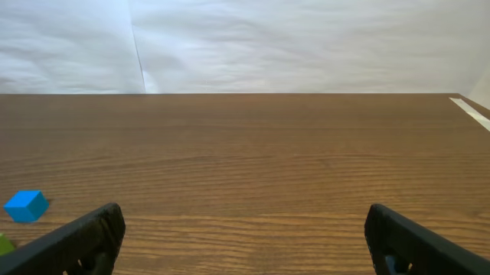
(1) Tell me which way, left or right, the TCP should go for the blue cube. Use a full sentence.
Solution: In the photo, the blue cube is found to the left of the gripper.
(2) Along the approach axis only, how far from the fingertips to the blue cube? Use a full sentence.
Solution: Along where the gripper points, the separation between its tips and the blue cube is 141 mm.
